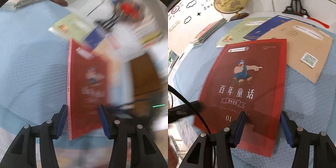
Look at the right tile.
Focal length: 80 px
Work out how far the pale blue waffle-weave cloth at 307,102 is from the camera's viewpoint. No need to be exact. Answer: I'd estimate 0.10 m.
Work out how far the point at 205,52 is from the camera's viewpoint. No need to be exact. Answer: I'd estimate 0.28 m.
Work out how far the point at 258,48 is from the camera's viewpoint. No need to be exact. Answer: I'd estimate 0.17 m.
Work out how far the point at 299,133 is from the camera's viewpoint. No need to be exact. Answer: I'd estimate 0.06 m.
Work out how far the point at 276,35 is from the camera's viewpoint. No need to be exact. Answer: I'd estimate 0.18 m.
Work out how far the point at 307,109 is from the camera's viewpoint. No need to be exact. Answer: I'd estimate 0.10 m.
